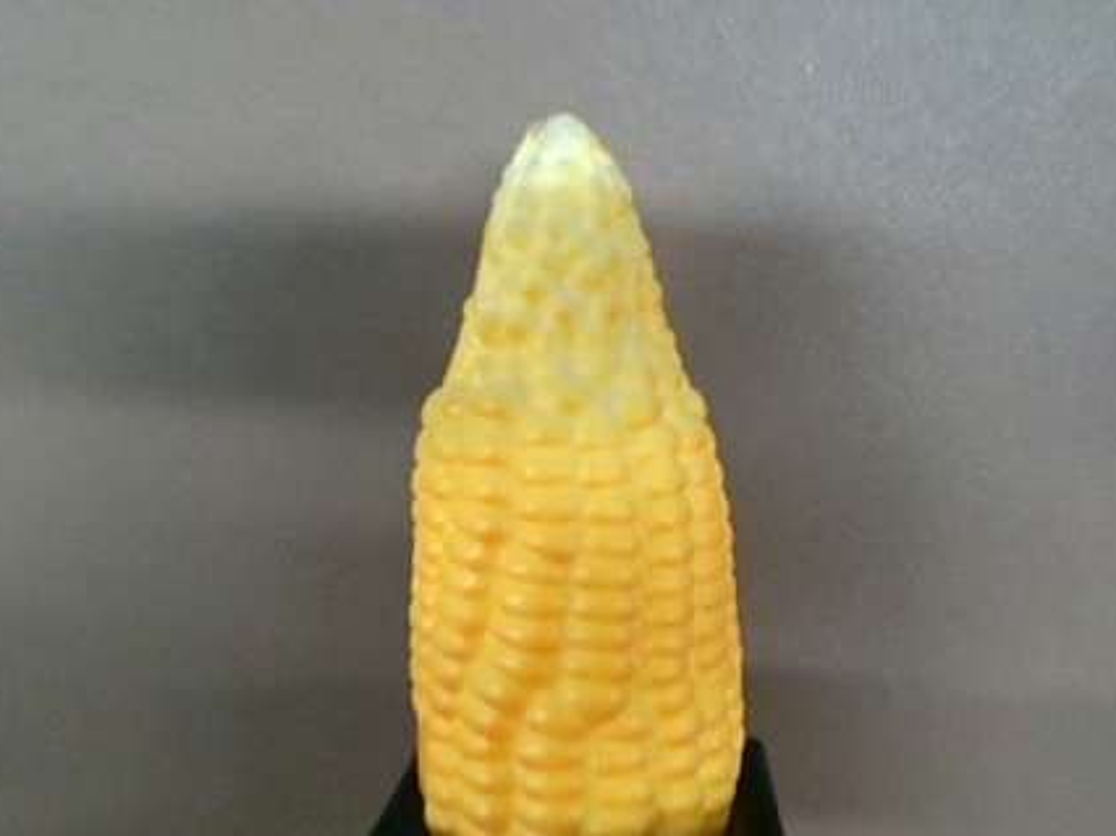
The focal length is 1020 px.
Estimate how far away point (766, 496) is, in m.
0.171
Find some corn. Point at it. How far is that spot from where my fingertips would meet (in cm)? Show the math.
Where the fingertips would meet: at (592, 790), depth ≈ 16.4 cm
Corn: at (580, 711), depth ≈ 12.1 cm
Forward = object depth − fingertip depth = 12.1 − 16.4 = -4.3 cm
Right of the fingertips ≈ 0.1 cm
Down from the fingertips ≈ -2.5 cm
Straight-line distance = √(forward² + right² + down²) = √((-4.3)² + 0.1² + (-2.5)²) = 5.0 cm
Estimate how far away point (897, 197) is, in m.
0.160
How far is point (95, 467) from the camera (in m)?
0.174
